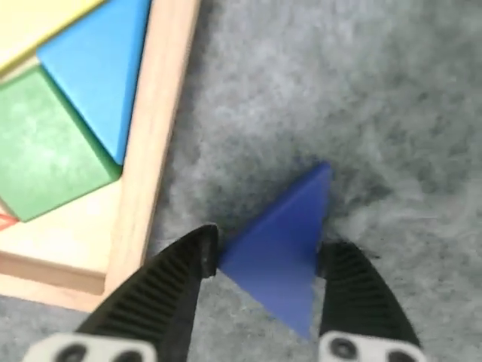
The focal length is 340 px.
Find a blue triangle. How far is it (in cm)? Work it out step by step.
Location: (93, 59)
Opposite edges: (43, 67), (136, 82)
Size in pixels = sqrt((136 - 43)^2 + (82 - 67)^2) = 94 px
True size ≈ 2.4 cm
Depth = focal length * true size / size in pixels = 340 * 2.4 / 94 = 8.7 cm
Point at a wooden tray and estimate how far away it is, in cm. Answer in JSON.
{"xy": [65, 258], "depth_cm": 12.2}
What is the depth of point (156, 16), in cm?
8.3
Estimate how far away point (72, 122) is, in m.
0.09
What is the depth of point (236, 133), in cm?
10.6
